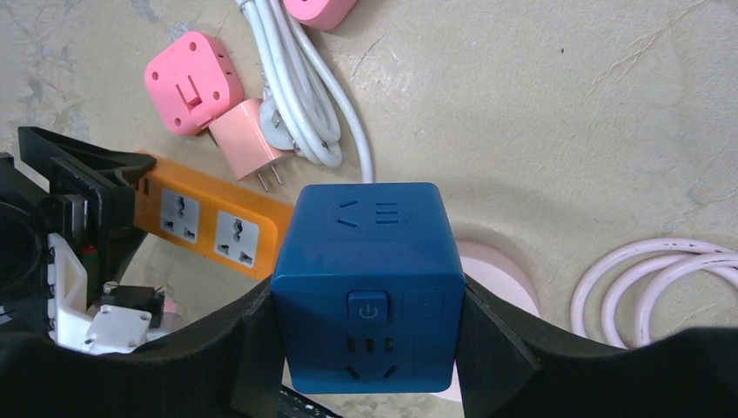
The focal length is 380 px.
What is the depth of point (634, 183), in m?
0.210
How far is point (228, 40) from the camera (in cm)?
26.2
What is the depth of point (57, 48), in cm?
31.0
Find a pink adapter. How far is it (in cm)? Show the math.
Pixel: (191, 78)
Edge pixels: (167, 47), (216, 116)
Size in pixels = √((216 - 167)² + (116 - 47)²) = 85 px
True size ≈ 5.9 cm
Depth = focal length × true size / size in pixels = 380 × 5.9 / 85 = 26.4 cm
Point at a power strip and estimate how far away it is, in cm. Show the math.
Pixel: (208, 215)
Edge pixels: (195, 252), (221, 181)
Size in pixels = √((221 - 195)² + (252 - 181)²) = 76 px
True size ≈ 5.5 cm
Depth = focal length × true size / size in pixels = 380 × 5.5 / 76 = 27.5 cm
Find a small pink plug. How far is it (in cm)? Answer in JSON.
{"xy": [250, 154], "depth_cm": 25.1}
